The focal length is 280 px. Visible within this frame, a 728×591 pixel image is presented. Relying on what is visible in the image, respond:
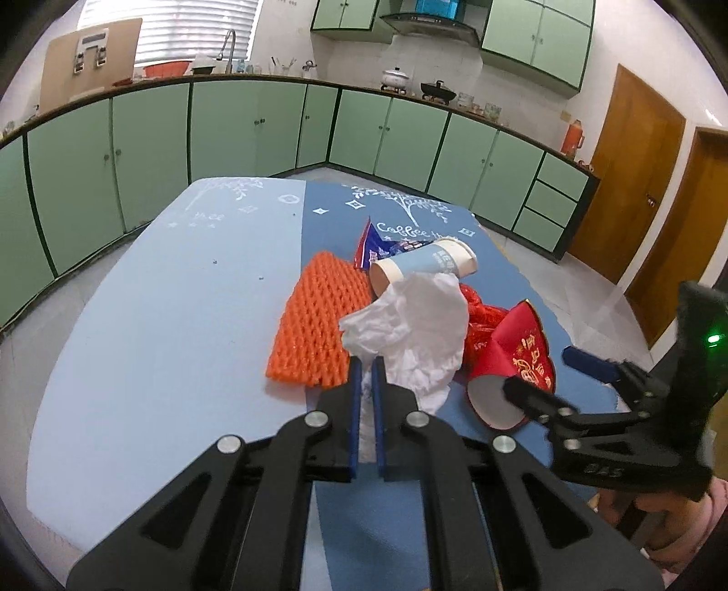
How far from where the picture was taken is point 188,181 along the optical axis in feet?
3.860

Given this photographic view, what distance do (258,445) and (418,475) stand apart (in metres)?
0.046

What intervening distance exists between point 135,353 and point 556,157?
220.5 centimetres

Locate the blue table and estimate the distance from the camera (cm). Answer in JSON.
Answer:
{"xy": [159, 328], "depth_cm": 18.2}

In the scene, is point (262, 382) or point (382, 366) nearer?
point (382, 366)

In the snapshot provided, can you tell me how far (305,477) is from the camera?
0.060 meters

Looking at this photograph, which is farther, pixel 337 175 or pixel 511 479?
pixel 337 175

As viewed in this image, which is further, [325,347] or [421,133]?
[421,133]

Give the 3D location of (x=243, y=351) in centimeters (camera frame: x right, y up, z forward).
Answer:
(-9.1, -3.9, 18.9)

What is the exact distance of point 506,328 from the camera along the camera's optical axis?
18.2cm

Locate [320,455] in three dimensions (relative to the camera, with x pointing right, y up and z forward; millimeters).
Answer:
(-12, -42, 66)

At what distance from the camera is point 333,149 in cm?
219.9

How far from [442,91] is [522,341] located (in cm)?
229.9

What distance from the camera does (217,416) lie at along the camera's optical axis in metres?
0.147

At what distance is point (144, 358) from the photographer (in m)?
0.158

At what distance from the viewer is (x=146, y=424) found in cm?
12.4

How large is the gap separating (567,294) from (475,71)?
2004 millimetres

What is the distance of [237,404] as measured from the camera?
0.157 meters
